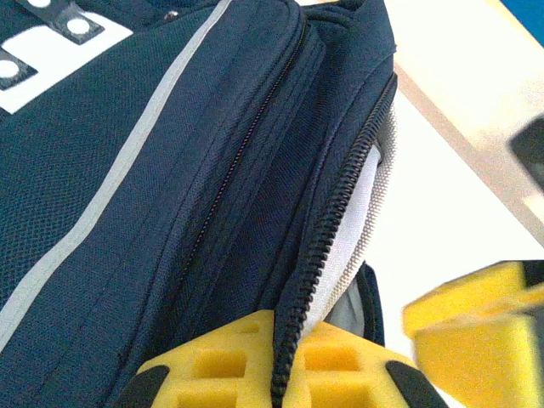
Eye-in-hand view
Q: closer one? the point at (402,188) / the point at (401,343)
A: the point at (401,343)
Q: Depth ordering question: the point at (527,58) in front of the point at (283,365) relative to the camera? Return a boolean.
A: false
Q: Could you check if the point at (272,393) is closer to the camera than 1 inch? Return a boolean.
A: false
